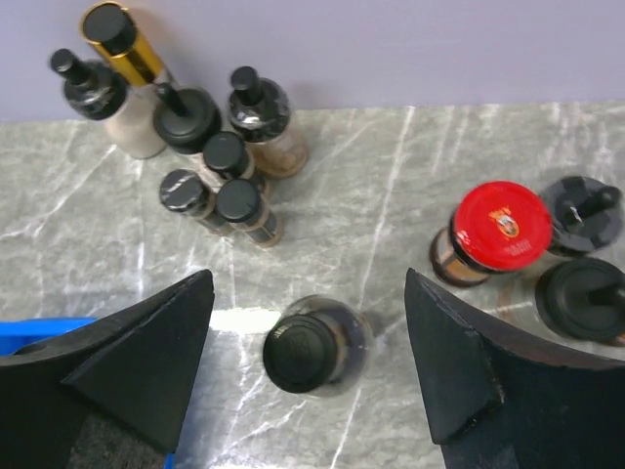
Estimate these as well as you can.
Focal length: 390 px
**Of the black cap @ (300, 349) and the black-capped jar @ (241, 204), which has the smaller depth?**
black cap

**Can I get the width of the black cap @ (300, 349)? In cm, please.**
3.1

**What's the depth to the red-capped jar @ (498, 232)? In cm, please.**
27.1

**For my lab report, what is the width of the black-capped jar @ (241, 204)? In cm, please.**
3.7

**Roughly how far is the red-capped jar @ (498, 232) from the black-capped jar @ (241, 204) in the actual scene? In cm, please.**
20.4

